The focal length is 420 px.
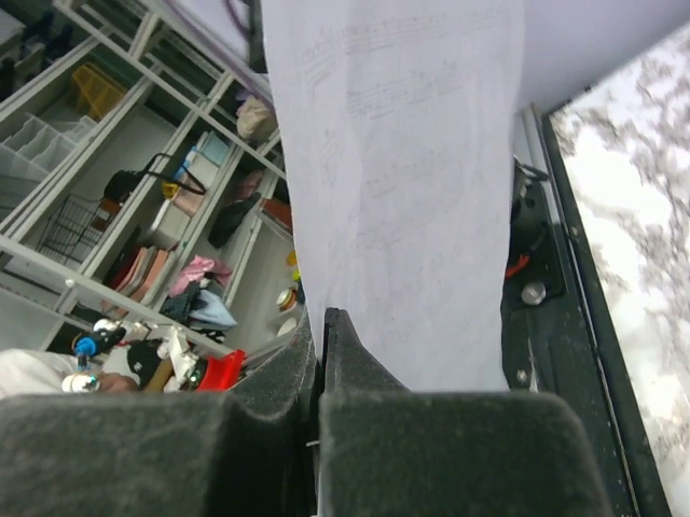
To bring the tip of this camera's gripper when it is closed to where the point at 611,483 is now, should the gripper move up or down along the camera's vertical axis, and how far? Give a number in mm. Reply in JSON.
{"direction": "down", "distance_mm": 166}

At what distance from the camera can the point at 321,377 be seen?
0.09 metres

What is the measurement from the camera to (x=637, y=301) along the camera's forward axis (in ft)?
1.34

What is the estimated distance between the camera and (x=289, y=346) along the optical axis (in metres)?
0.10

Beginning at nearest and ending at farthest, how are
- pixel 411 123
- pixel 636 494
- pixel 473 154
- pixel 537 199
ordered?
pixel 411 123
pixel 473 154
pixel 636 494
pixel 537 199

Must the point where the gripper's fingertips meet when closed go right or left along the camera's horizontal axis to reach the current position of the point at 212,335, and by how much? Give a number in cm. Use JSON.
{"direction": "left", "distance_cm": 64.0}

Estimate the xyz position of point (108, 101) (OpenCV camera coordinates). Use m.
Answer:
(-1.259, -0.839, 2.193)

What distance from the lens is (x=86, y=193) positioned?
2.03 m

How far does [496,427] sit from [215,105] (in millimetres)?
2587

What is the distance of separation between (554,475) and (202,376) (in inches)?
40.76

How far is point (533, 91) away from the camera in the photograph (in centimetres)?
69.0

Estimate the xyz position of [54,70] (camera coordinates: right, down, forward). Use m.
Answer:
(-1.438, -0.936, 2.042)

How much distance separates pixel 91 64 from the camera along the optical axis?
7.245 feet

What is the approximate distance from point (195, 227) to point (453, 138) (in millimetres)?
2191

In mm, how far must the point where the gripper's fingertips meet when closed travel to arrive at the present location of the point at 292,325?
2433

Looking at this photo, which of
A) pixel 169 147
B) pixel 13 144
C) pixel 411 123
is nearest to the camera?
pixel 411 123

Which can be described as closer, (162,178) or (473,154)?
(473,154)

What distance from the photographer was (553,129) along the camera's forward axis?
637 millimetres

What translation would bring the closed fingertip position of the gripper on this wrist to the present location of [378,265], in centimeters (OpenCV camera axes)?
(1.8, -1.8, 2.1)

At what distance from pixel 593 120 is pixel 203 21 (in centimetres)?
60.0

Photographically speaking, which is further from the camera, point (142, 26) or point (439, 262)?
point (142, 26)

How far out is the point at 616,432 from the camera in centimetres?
36.6

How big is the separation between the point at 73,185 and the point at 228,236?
0.93m

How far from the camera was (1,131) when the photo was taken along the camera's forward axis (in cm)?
180.7

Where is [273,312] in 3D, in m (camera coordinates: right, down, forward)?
(-0.468, 0.320, 2.637)

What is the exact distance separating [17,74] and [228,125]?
1.02 m

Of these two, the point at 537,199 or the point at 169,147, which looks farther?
the point at 169,147
